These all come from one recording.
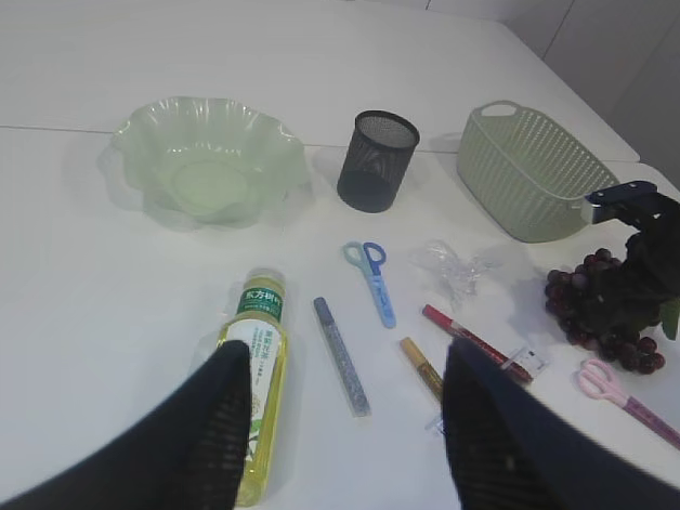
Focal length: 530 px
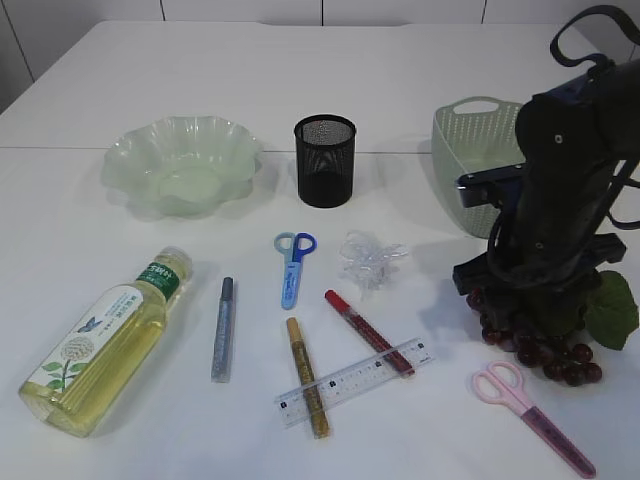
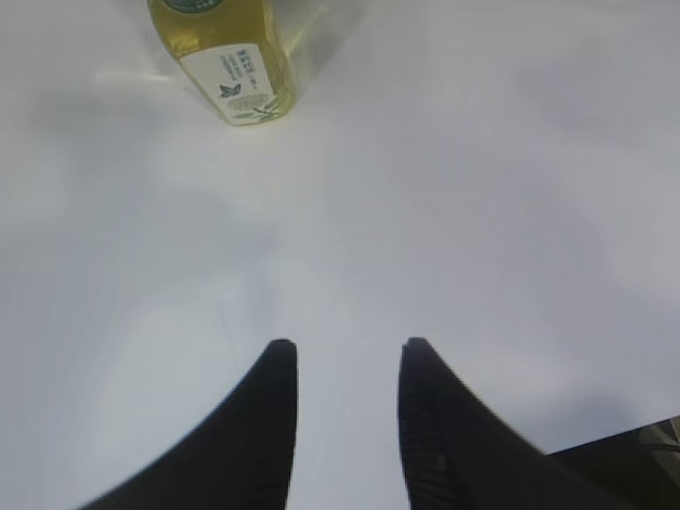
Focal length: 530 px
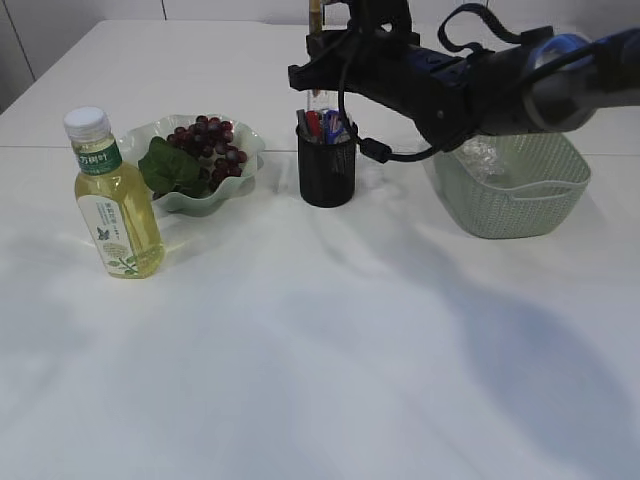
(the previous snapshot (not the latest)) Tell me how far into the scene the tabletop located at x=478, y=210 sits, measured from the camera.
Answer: The tabletop located at x=478, y=210 sits about 39.6 cm away.
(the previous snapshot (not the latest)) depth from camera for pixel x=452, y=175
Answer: Estimated at 39.9 cm.
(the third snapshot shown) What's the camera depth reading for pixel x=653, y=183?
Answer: Its depth is about 39.2 cm.
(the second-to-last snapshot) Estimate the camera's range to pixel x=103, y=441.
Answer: Looks like 39.4 cm.
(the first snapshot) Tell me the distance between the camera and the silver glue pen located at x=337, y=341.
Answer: Close to 52.1 cm.
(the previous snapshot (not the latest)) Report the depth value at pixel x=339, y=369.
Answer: Around 39.1 cm.
